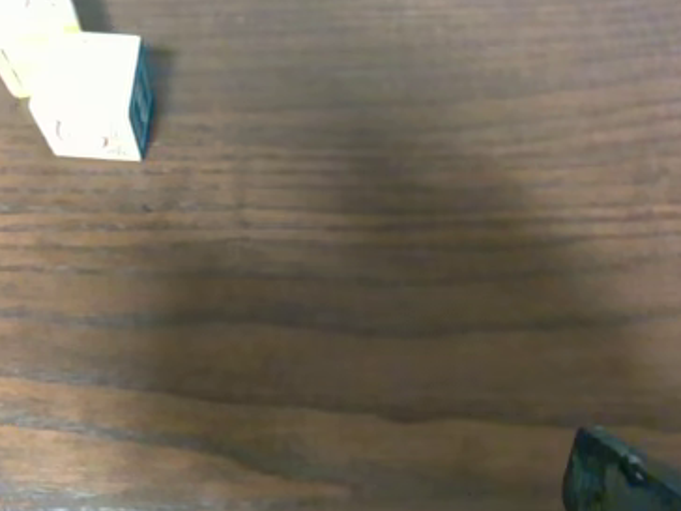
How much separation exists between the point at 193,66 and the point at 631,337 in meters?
0.17

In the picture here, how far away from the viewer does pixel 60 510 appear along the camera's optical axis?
16.1cm

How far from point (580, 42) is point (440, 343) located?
5.32 inches

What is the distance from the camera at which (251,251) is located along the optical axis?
19.8 cm

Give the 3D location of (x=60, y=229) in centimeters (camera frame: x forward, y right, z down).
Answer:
(19.0, -9.2, -0.9)

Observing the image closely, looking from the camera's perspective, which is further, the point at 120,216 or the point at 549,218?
the point at 549,218

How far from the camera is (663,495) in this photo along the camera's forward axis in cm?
7.9

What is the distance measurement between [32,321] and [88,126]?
0.207 feet

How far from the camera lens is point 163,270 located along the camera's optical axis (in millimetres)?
191

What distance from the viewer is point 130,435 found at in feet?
0.56

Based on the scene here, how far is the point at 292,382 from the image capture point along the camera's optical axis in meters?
0.18

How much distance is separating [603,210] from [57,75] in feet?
0.61

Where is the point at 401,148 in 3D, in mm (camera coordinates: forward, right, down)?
(220, 20, -38)

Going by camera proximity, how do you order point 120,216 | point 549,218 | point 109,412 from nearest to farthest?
point 109,412 < point 120,216 < point 549,218

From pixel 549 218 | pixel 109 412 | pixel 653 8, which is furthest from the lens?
pixel 653 8

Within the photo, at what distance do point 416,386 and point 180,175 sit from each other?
0.340ft

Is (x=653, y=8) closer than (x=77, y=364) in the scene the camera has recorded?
No

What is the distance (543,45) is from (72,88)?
0.575ft

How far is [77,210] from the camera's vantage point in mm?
193

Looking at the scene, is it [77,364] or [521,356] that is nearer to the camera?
[77,364]

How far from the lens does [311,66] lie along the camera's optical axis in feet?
0.74

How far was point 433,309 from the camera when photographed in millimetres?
201

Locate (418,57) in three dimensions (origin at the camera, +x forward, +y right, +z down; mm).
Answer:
(235, 28, -74)
